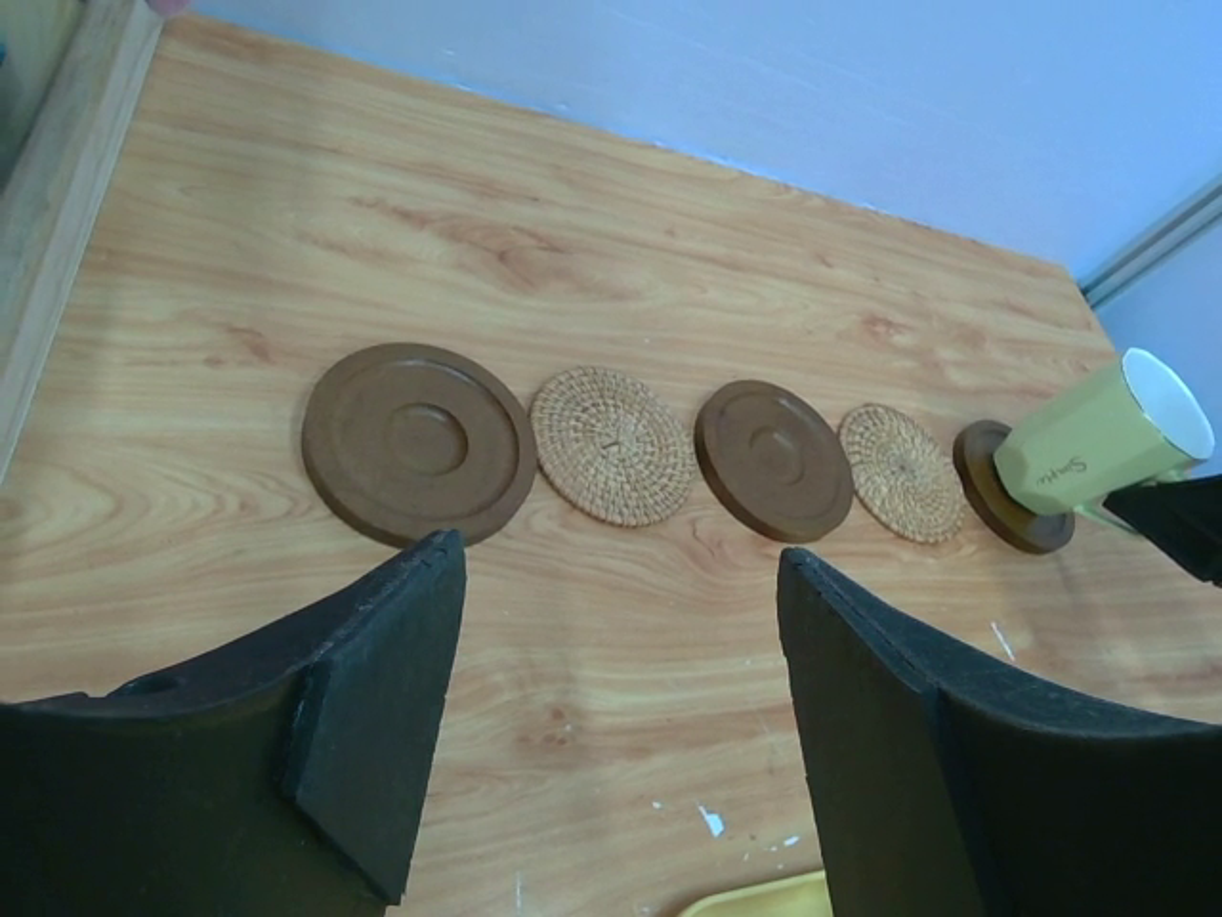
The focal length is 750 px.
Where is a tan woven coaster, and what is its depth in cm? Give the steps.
Pixel: (617, 457)
Opposite edges: (546, 383), (674, 511)
Apparent span = √((674 - 546)² + (511 - 383)²) = 181 px
Real span ≈ 9.8 cm
Depth = focal length · real span / apparent span = 750 · 9.8 / 181 = 40.6 cm
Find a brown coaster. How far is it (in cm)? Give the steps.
Pixel: (417, 444)
Opposite edges: (302, 445), (533, 445)
Apparent span = 533 - 302 = 231 px
Real span ≈ 10.8 cm
Depth = focal length · real span / apparent span = 750 · 10.8 / 231 = 35.1 cm
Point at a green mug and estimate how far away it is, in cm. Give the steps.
Pixel: (1131, 425)
Opposite edges: (1064, 392), (1129, 484)
Apparent span = √((1129 - 1064)² + (484 - 392)²) = 113 px
Real span ≈ 7.1 cm
Depth = focal length · real span / apparent span = 750 · 7.1 / 113 = 47.1 cm
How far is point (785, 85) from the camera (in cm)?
56.4
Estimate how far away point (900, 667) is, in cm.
8.6
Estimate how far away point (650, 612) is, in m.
0.37
